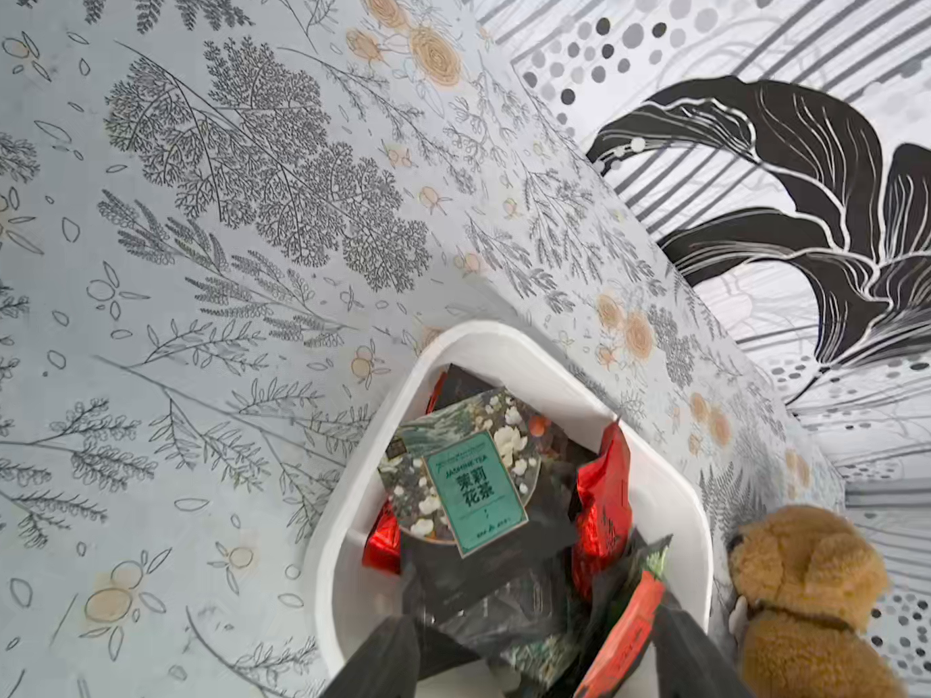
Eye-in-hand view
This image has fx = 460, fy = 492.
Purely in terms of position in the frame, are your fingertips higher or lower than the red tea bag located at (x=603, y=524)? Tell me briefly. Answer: In the frame, the fingertips appear lower than the red tea bag located at (x=603, y=524).
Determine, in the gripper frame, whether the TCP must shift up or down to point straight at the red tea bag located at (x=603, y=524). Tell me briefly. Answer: Move down.
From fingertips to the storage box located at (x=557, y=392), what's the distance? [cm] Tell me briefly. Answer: Around 17.3 cm, I'd say.
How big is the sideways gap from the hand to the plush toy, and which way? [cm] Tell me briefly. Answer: It's 23.9 cm right.
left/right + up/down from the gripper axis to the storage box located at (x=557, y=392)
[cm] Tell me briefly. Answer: The gripper should go 1.8 cm right and 3.9 cm down.
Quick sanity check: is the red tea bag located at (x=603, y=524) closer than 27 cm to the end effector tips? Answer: Yes.
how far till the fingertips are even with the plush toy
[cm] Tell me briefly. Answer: Approximately 20.6 cm.
